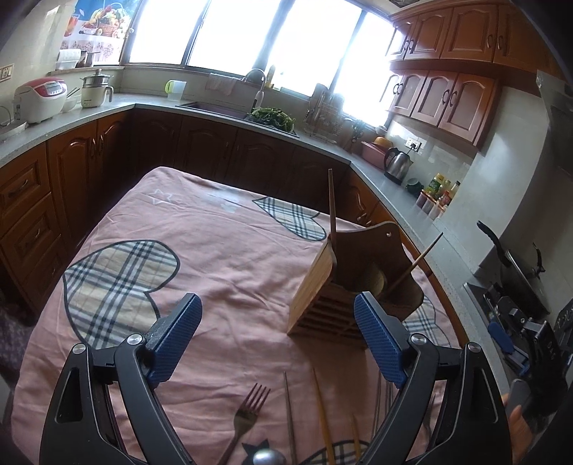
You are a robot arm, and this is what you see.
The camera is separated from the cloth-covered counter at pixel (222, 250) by 37.3 centimetres.
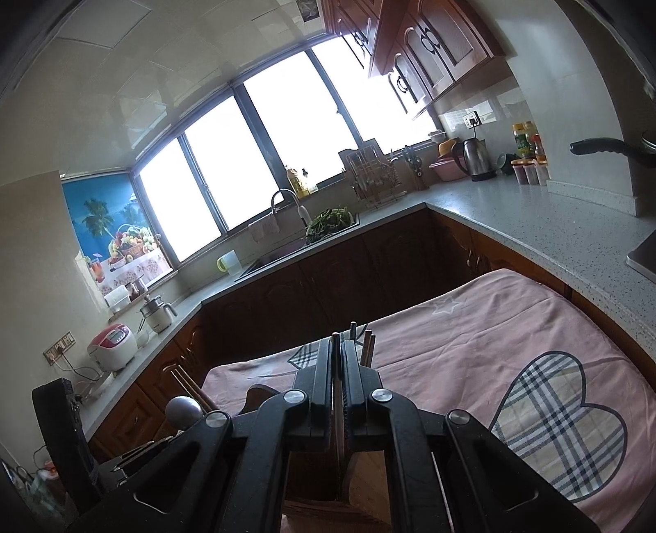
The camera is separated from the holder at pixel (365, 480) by 13.6 centimetres.
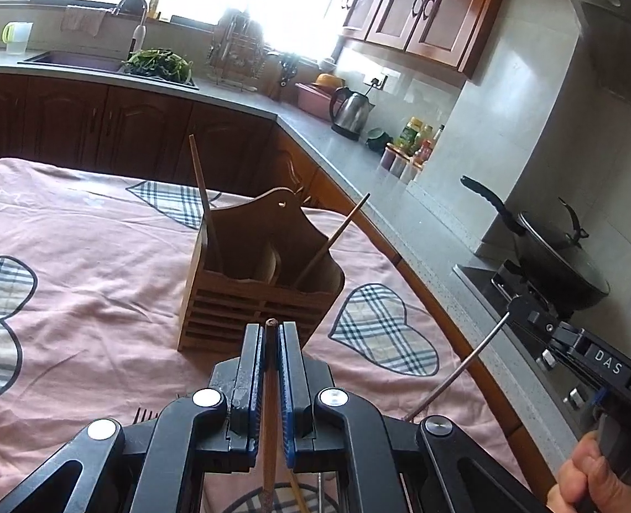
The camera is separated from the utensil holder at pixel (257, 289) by 31.4 centimetres.
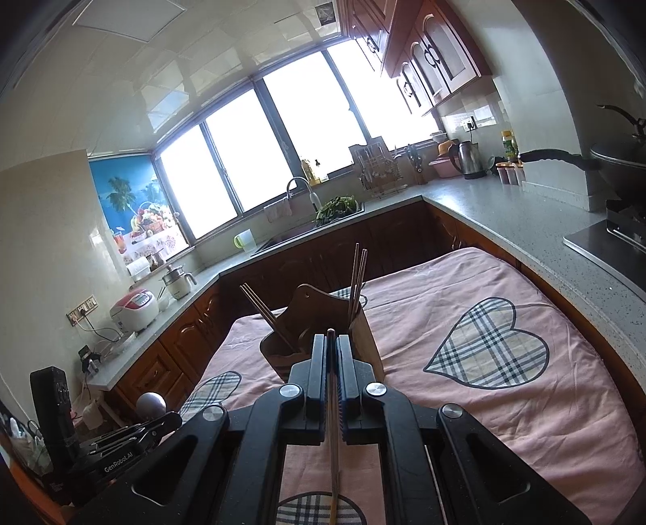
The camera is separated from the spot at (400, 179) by 159.3 centimetres.
